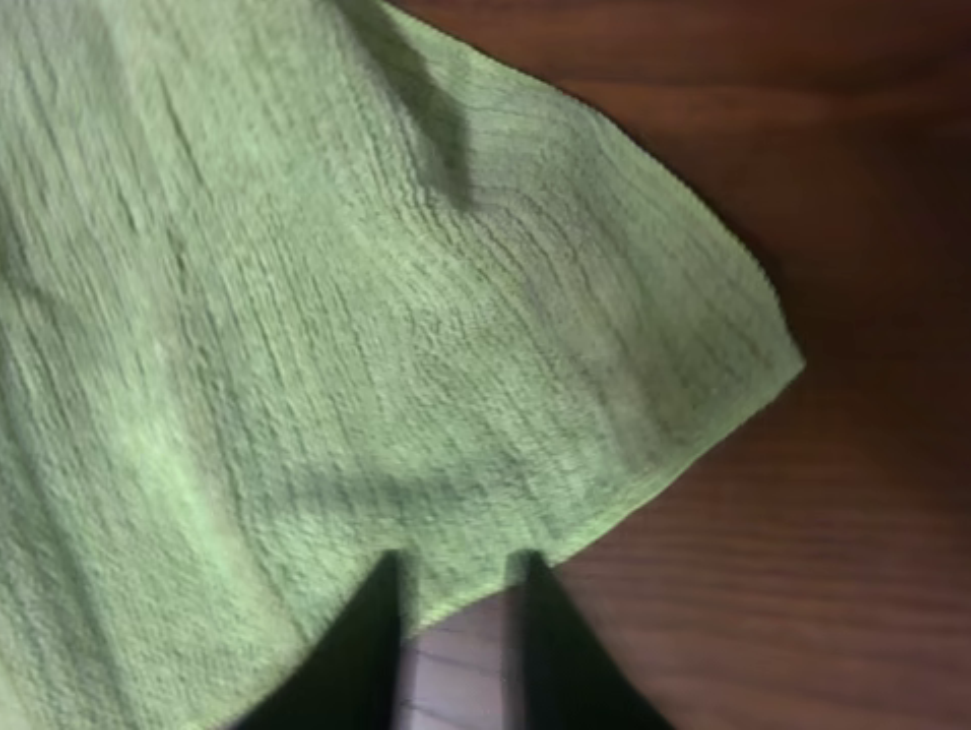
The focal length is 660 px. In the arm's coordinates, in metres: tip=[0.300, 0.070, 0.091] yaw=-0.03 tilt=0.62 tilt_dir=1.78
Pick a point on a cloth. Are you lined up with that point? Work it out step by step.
Cloth: at (332, 316)
Where the gripper would land if lowered straight down: (514, 542)
Offset right in the image ≈ -0.057 m
Offset up in the image ≈ 0.067 m
Image right, in the arm's axes = (cos(yaw), sin(yaw)) = (cos(-0.03), sin(-0.03)) = (1.000, -0.030)
Image up, in the arm's axes = (-sin(yaw), cos(yaw)) = (0.030, 1.000)
Move = offset right * image right + offset up * image up = -0.057 * (1.000, -0.030) + 0.067 * (0.030, 1.000) = (-0.055, 0.069) m
Goal = tip + move = (0.300, 0.070) + (-0.055, 0.069) = (0.245, 0.139) m
Distance to move = sqrt((-0.055)^2 + 0.069^2) = 0.088 m
Lined up (within 0.02 m)? 0.088 >= 0.02, so no
